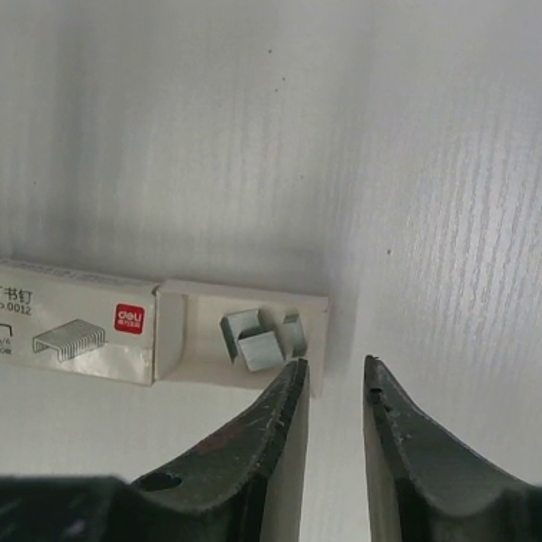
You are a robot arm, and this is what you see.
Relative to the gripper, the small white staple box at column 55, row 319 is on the left.
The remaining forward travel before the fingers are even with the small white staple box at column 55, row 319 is 0.02 metres.
